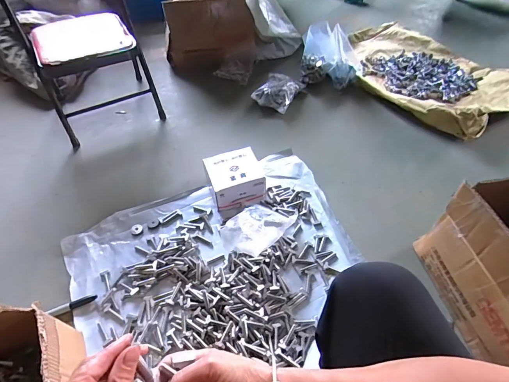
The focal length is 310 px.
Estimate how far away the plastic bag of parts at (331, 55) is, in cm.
117.9
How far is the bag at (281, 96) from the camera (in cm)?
116.2
